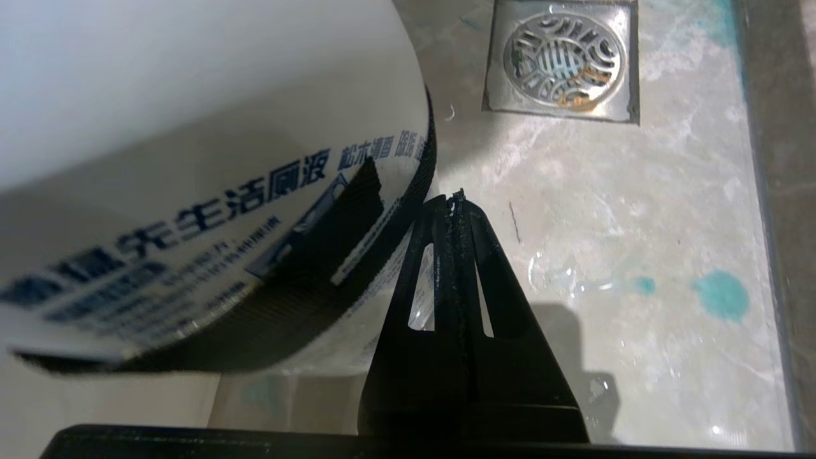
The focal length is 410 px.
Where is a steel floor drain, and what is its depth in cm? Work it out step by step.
Pixel: (561, 60)
Edges: (488, 61), (638, 61)
Span in pixels = 638 - 488 = 150 px
True span ≈ 11.1 cm
Depth = focal length · true span / span in pixels = 410 · 11.1 / 150 = 30.3 cm
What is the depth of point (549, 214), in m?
0.268
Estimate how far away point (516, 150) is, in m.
0.286
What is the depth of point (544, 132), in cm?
28.8
